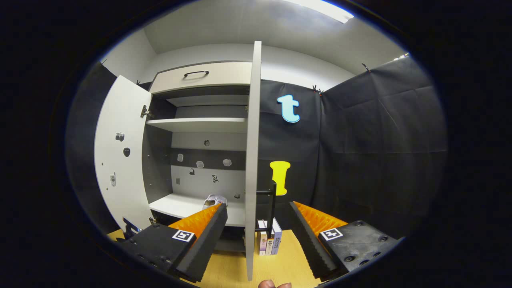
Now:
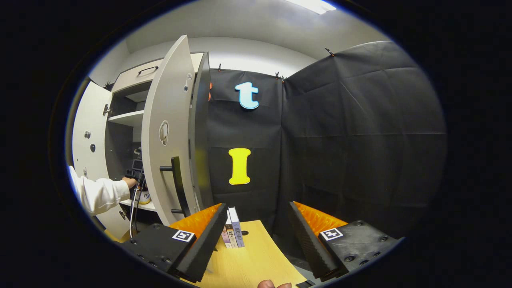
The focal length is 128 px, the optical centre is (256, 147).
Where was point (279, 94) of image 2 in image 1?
[317, 108]
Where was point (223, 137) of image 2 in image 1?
[265, 150]
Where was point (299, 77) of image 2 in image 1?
[337, 91]
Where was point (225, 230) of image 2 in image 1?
[265, 239]
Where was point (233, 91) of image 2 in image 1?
[275, 103]
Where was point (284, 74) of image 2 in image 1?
[321, 87]
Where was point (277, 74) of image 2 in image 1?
[314, 87]
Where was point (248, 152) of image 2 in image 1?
[288, 165]
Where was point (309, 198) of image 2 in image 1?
[342, 211]
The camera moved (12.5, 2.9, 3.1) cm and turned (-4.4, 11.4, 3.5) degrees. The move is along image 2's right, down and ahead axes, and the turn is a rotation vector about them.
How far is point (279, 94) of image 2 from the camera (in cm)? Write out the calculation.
Same point in image 1: (317, 108)
Lens distortion: too large to triangulate
Depth by eye ≈ 114.4 cm
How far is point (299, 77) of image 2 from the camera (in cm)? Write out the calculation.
Same point in image 1: (337, 91)
Lens distortion: too large to triangulate
Depth by eye ≈ 90.8 cm
